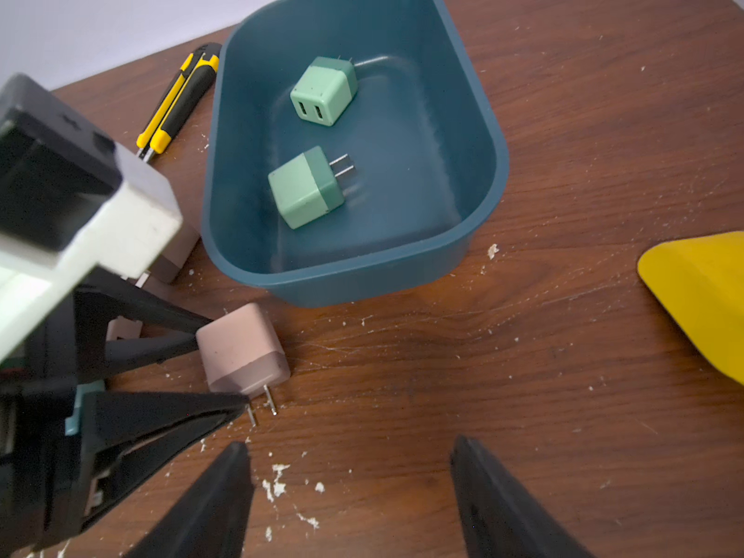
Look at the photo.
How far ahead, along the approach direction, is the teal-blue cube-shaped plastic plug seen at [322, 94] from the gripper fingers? ~23.6 centimeters
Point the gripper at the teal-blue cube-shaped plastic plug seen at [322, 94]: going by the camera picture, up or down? Up
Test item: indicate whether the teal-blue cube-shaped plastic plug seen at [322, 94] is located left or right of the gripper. Left
